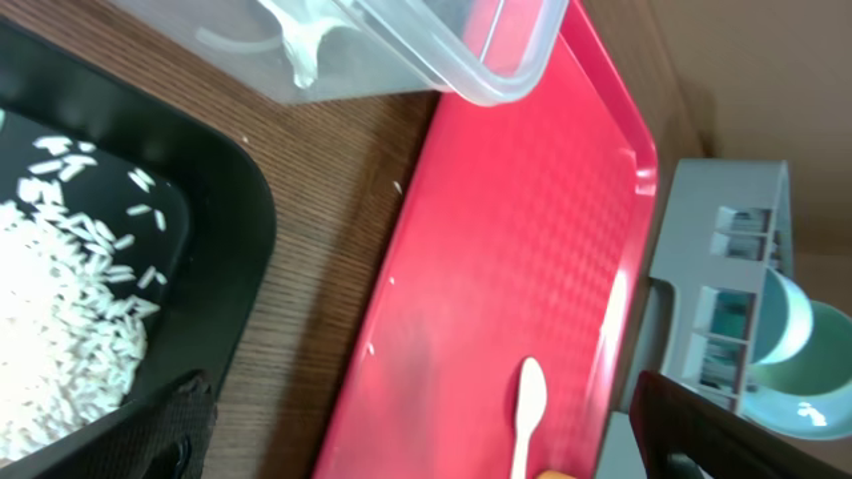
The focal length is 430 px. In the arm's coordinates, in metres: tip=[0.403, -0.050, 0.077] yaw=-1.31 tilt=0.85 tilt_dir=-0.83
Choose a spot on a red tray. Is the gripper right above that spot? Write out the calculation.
Red tray: at (503, 288)
Spot straight below the gripper: (249, 312)
Offset right in the picture: about 0.160 m
Offset up in the picture: about -0.013 m (measured in the arm's xy plane; from this camera angle, the point appears above the landing spot)
Picture right, in the arm's axes = (cos(yaw), sin(yaw)) = (cos(-1.31), sin(-1.31)) = (0.258, -0.966)
Picture up, in the arm's axes = (-sin(yaw), cos(yaw)) = (0.966, 0.258)
Move = offset right * picture right + offset up * picture up = 0.160 * (0.258, -0.966) + (-0.013) * (0.966, 0.258) = (0.029, -0.158) m
Goal = tip + move = (0.403, -0.050) + (0.029, -0.158) = (0.432, -0.208) m
Distance to move = sqrt(0.029^2 + (-0.158)^2) = 0.161 m
Lined up (within 0.02 m)? 0.161 >= 0.02, so no
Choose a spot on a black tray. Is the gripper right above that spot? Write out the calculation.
Black tray: at (57, 91)
Spot straight below the gripper: (249, 312)
Offset right in the picture: about -0.053 m
Offset up in the picture: about 0.067 m
Picture right, in the arm's axes = (cos(yaw), sin(yaw)) = (cos(-1.31), sin(-1.31)) = (0.258, -0.966)
Picture up, in the arm's axes = (-sin(yaw), cos(yaw)) = (0.966, 0.258)
Move = offset right * picture right + offset up * picture up = -0.053 * (0.258, -0.966) + 0.067 * (0.966, 0.258) = (0.051, 0.068) m
Goal = tip + move = (0.403, -0.050) + (0.051, 0.068) = (0.454, 0.018) m
Distance to move = sqrt(0.051^2 + 0.068^2) = 0.085 m
Lined up (within 0.02 m)? 0.085 >= 0.02, so no
